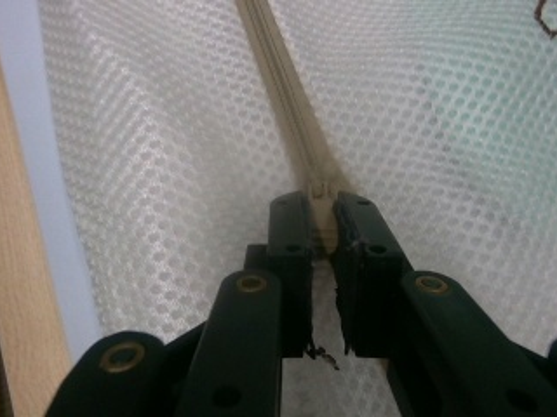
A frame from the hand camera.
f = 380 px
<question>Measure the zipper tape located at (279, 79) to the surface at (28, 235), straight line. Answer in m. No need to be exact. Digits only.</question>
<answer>0.11</answer>
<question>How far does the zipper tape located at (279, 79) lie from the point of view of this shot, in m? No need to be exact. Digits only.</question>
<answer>0.14</answer>
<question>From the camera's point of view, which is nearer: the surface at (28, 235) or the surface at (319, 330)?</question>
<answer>surface at (319, 330)</answer>
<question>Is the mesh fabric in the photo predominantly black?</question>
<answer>No, the mesh fabric is predominantly white.</answer>
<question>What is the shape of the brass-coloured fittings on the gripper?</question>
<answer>Circular rings</answer>
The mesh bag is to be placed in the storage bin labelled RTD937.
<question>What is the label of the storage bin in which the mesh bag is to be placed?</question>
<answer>RTD937</answer>
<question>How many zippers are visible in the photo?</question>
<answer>One zipper</answer>
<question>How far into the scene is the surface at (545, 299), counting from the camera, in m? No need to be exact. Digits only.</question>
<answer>0.12</answer>
